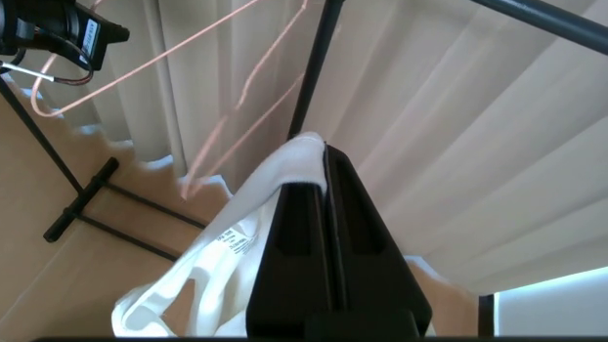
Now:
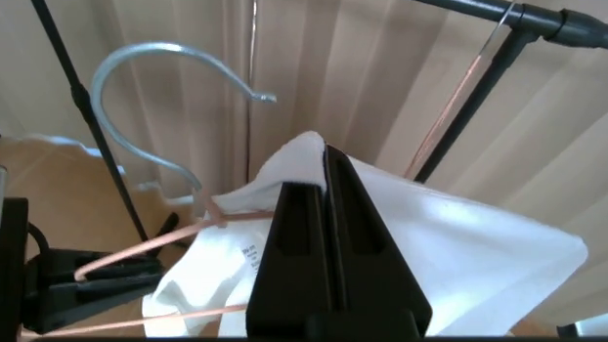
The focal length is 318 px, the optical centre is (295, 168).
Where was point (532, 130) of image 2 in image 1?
[447, 95]
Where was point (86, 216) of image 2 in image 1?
[22, 153]
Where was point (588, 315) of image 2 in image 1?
[504, 288]
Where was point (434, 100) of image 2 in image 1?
[350, 53]
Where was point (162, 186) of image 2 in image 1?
[105, 128]
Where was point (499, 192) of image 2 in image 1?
[421, 160]
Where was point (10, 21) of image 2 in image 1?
out of view
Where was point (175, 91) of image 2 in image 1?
hidden
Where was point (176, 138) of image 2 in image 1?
[107, 77]
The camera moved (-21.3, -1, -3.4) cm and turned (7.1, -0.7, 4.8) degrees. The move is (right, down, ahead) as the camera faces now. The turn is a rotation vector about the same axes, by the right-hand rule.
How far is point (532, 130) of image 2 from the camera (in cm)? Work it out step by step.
Same point in image 1: (447, 95)
Lens distortion: small
Without the rotation = (447, 95) rotated by (-7.1, 0.7, -4.8) degrees = (443, 123)
Disparity in x = 443 - 532 = -89 px
Pixels from centre = 443 - 295 = 148 px
Depth = (focal length × move right - pixels from centre × move ahead) / disparity = (318 × (-21.3) - 148 × (-3.4)) / (-89) = (-6773.4 - (-503.2)) / (-89) = -6270.2 / (-89) = 70.5 cm
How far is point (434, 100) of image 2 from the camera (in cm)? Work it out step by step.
Same point in image 1: (350, 53)
Lens distortion: small
Without the rotation = (350, 53) rotated by (-7.1, 0.7, -4.8) degrees = (344, 91)
Disparity in x = 344 - 434 = -90 px
Pixels from centre = 344 - 295 = 49 px
Depth = (focal length × move right - pixels from centre × move ahead) / disparity = (318 × (-21.3) - 49 × (-3.4)) / (-90) = (-6773.4 - (-166.6)) / (-90) = -6606.8 / (-90) = 73.4 cm
